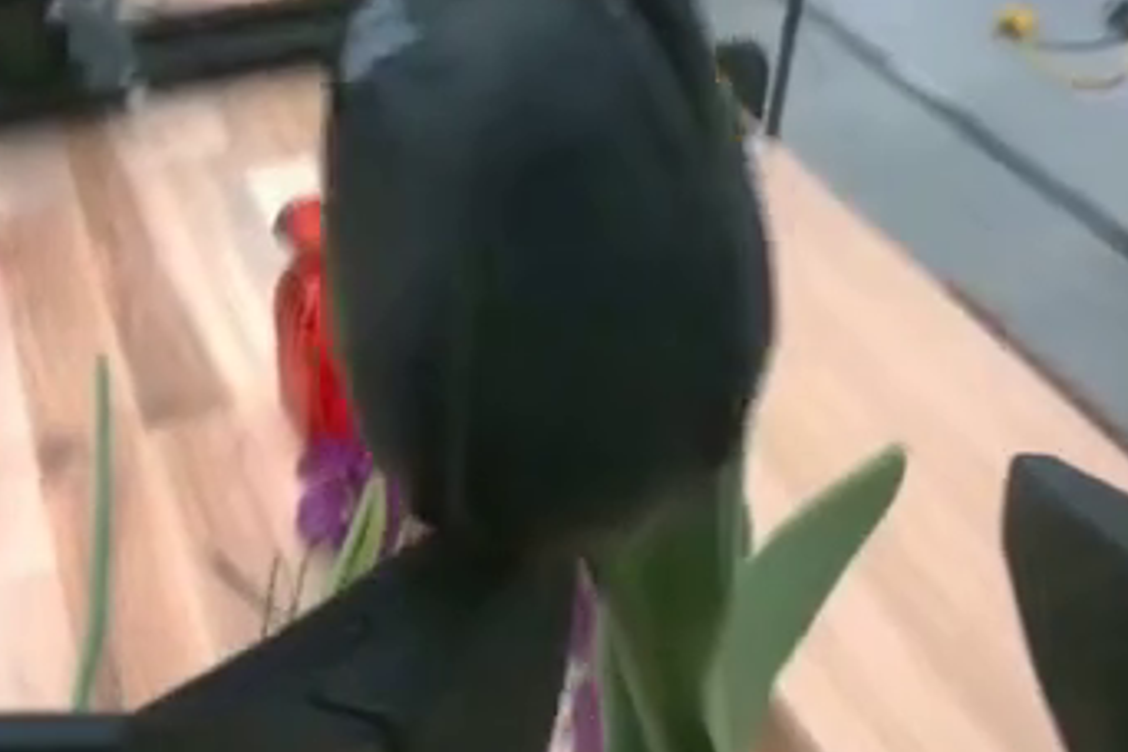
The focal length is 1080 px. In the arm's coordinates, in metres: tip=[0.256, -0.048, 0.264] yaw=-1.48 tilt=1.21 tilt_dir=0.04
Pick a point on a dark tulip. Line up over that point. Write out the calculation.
Dark tulip: at (542, 255)
Going straight down, the gripper lands: below the picture
Offset right in the picture ≈ -0.026 m
Offset up in the picture ≈ -0.008 m (measured parallel to the ground, though from here the point appears above the landing spot)
Picture right, in the arm's axes = (cos(yaw), sin(yaw)) = (cos(-1.48), sin(-1.48)) = (0.091, -0.996)
Picture up, in the arm's axes = (-sin(yaw), cos(yaw)) = (0.996, 0.091)
Move = offset right × picture right + offset up × picture up = -0.026 × (0.091, -0.996) + (-0.008) × (0.996, 0.091) = (-0.010, 0.025) m
New position = tip + move = (0.256, -0.048) + (-0.010, 0.025) = (0.246, -0.023) m
Distance to move = √((-0.010)² + 0.025²) = 0.027 m
Lined up to begin with (within 0.02 m)? 0.027 ≥ 0.02, so no
